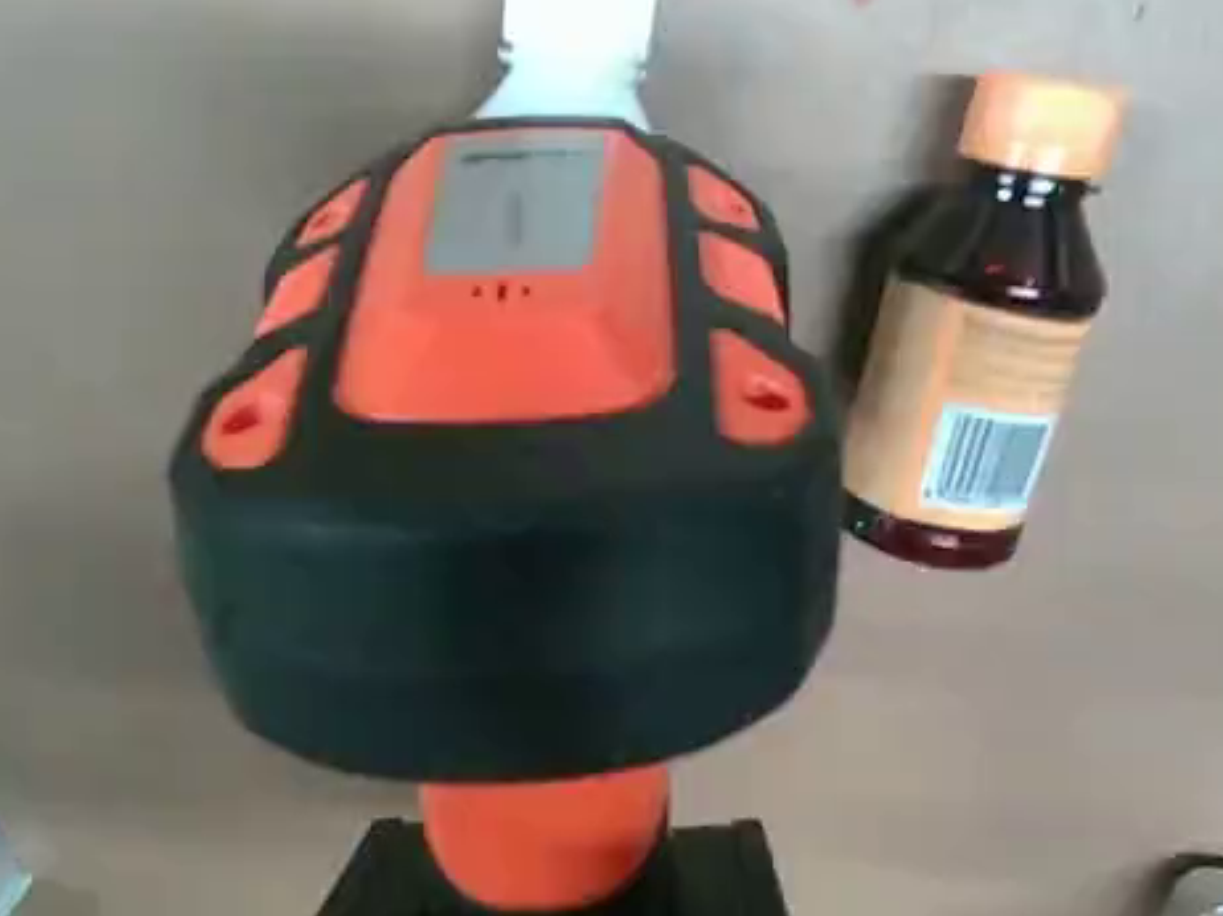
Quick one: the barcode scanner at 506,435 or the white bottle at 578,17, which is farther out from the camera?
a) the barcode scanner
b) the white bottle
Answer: b) the white bottle
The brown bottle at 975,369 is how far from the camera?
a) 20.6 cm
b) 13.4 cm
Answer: a) 20.6 cm
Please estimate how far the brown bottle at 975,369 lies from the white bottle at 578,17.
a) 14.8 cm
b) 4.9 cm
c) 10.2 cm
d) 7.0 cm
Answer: c) 10.2 cm
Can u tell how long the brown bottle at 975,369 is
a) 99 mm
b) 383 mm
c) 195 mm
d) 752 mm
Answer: a) 99 mm
